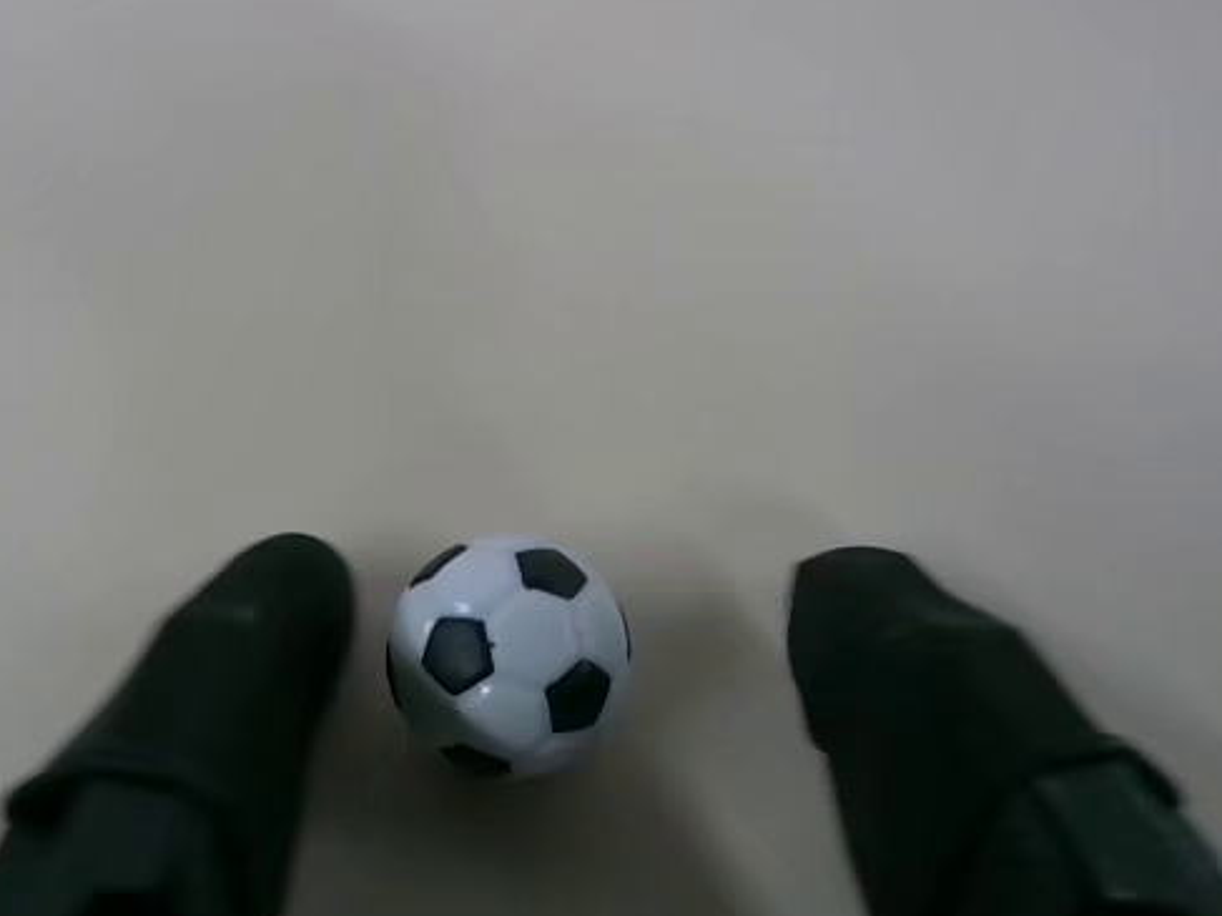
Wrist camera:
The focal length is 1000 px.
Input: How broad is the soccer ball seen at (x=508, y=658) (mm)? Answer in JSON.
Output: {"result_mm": 21}
